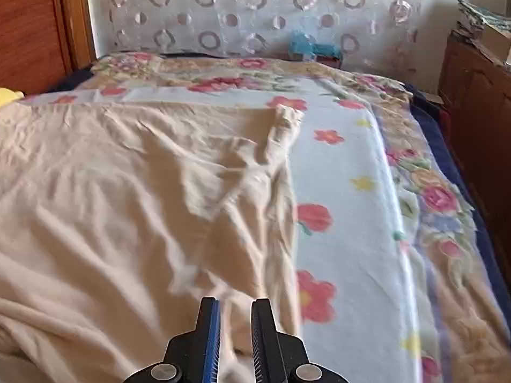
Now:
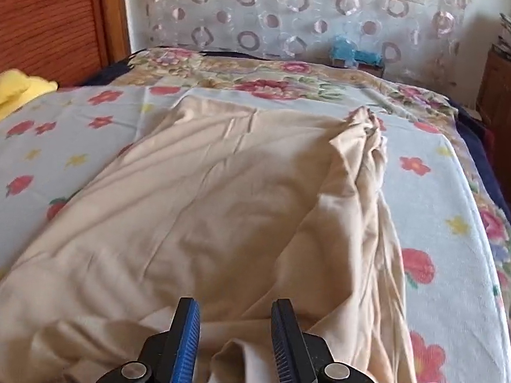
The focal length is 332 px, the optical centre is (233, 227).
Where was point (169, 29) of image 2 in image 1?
[131, 34]
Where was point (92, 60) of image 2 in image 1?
[56, 68]
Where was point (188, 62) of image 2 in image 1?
[148, 65]
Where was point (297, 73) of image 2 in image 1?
[253, 68]
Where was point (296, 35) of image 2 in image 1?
[255, 32]
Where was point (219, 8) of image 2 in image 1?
[179, 11]
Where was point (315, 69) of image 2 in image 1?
[271, 64]
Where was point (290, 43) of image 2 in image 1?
[249, 40]
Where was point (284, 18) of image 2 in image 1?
[243, 16]
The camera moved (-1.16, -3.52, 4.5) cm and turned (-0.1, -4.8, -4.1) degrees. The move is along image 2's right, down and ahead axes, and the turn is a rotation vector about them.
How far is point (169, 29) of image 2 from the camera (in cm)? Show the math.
In image 1: (131, 34)
Lens distortion: too large to triangulate
Depth ≈ 202.9 cm
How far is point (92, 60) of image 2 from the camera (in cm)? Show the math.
In image 1: (56, 68)
Lens distortion: too large to triangulate
Depth ≈ 123.3 cm
